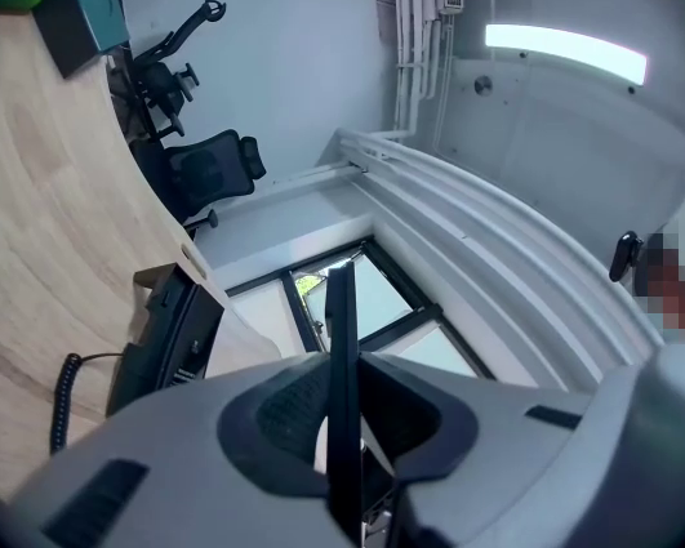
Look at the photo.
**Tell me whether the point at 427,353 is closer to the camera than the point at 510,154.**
Yes

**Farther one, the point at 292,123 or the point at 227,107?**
The point at 292,123

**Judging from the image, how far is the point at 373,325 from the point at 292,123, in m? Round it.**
2.1 m

